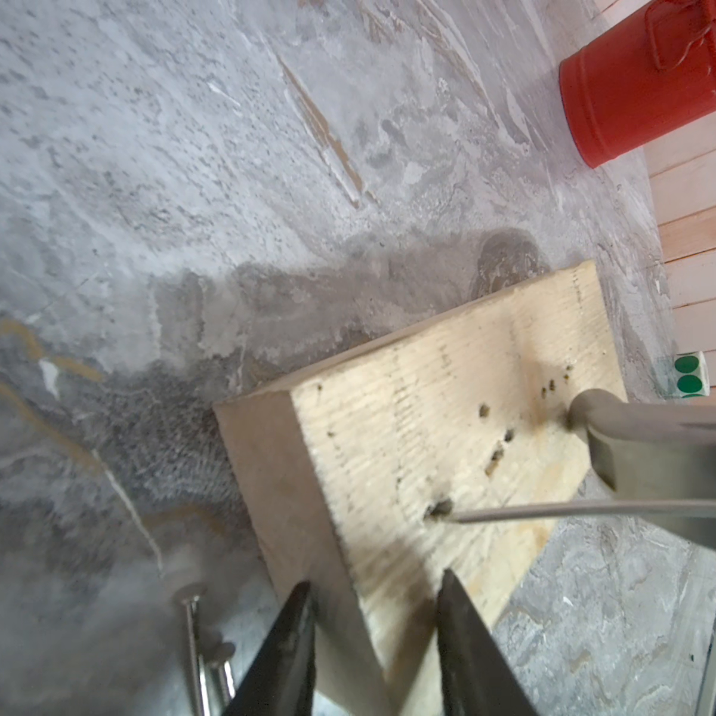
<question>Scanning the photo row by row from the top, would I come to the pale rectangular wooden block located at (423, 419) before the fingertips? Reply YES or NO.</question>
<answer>YES.</answer>
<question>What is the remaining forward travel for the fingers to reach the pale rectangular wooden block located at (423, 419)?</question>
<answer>About 2.3 centimetres.</answer>
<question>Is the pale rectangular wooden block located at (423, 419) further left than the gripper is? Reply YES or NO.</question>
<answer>NO.</answer>
